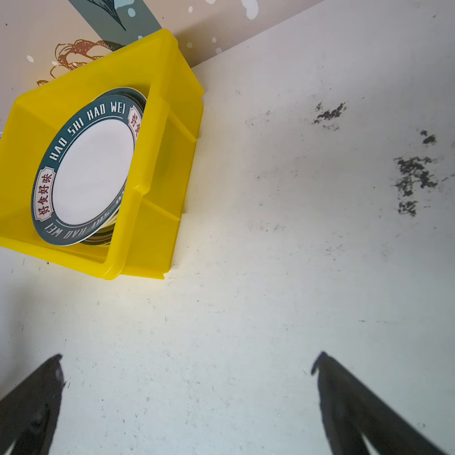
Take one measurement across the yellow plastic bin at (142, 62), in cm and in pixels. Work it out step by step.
True span: about 24.1 cm
Opposite edges: (64, 265), (132, 43)
Span in pixels = sqrt((132 - 64)^2 + (265 - 43)^2) = 232 px
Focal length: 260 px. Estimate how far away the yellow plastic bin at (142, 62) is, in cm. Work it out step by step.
Depth = focal length * true span / span in pixels = 260 * 24.1 / 232 = 27.0 cm
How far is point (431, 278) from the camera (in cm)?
18.1
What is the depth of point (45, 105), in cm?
43.9
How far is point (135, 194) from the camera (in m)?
0.231
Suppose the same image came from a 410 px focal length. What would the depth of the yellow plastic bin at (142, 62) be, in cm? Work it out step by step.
Depth = focal length * true span / span in pixels = 410 * 24.1 / 232 = 42.6 cm
